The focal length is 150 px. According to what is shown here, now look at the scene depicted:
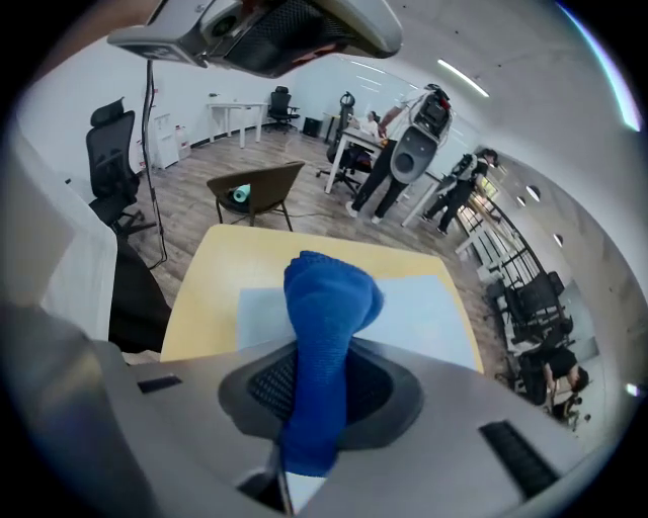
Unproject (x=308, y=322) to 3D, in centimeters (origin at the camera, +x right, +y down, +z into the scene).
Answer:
(-1.0, 3.2, 7.5)

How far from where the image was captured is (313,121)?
3.480 m

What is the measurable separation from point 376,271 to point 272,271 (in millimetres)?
211

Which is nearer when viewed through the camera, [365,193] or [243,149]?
[365,193]

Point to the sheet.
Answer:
(420, 315)

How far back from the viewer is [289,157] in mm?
2376

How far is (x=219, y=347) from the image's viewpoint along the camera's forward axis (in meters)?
0.165

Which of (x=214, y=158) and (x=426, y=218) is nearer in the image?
(x=214, y=158)

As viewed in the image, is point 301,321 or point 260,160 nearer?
point 301,321

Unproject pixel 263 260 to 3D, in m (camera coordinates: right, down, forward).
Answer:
(-0.114, 0.001, 0.264)

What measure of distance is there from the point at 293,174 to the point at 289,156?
87.62 inches

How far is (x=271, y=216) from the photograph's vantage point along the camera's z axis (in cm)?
143.1

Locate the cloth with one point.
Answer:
[329,298]

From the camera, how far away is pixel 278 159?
7.316ft

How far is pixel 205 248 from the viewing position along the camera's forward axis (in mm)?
241

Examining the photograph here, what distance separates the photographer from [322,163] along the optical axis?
255.5 cm

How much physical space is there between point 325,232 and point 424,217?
6.854ft

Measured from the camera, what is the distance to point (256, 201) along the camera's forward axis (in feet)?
2.418

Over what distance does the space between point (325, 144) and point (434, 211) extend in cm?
320.3
